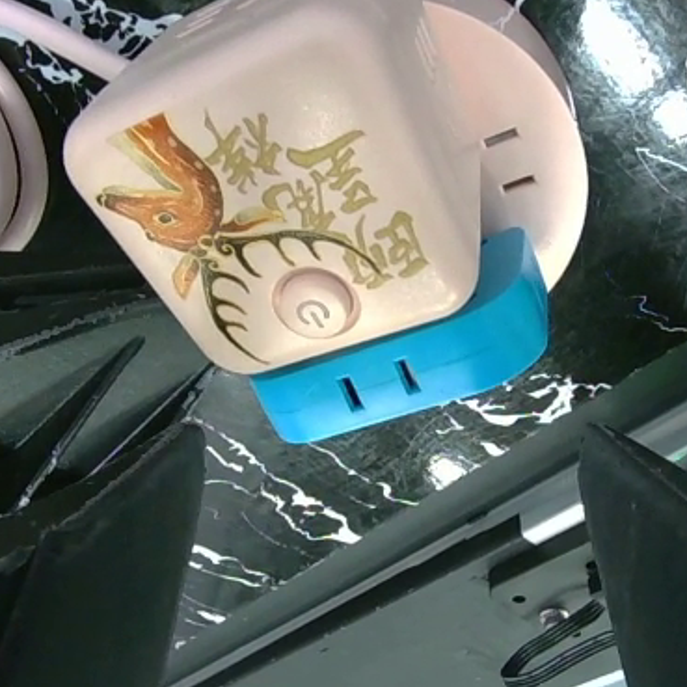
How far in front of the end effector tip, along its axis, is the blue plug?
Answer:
0.7 centimeters.
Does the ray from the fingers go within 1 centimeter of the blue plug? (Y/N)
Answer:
N.
